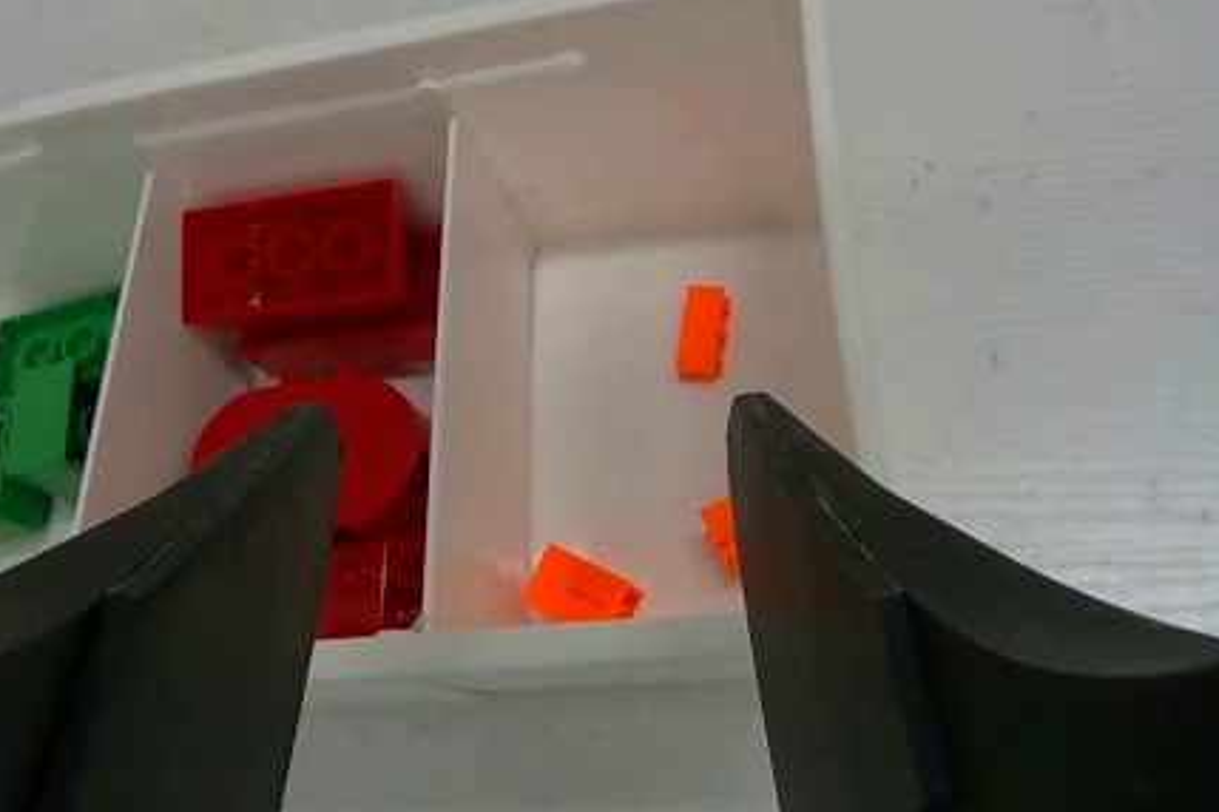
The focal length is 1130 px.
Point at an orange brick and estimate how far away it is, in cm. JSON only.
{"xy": [708, 305], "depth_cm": 29.3}
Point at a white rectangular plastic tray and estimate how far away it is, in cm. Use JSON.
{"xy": [618, 143], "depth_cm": 28.3}
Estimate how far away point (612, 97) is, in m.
0.268
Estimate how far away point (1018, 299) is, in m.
0.283
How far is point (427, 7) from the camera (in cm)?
39.0
